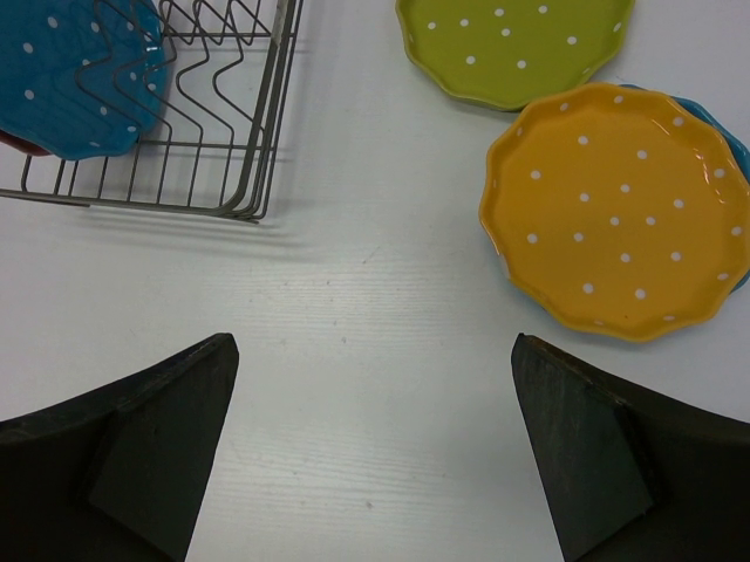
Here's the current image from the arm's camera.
If the image were rotated by four quarter turns, would the orange plate @ (615, 207) sit on the right or left? -> Right.
If this photo were rotated a quarter turn anticlockwise, which part would the orange plate @ (615, 207) end up in, top or bottom? -> Top.
If you stood in front of the camera, facing it, which way, right or left, would you turn your head to look straight at the blue plate @ (102, 43)? -> Right.
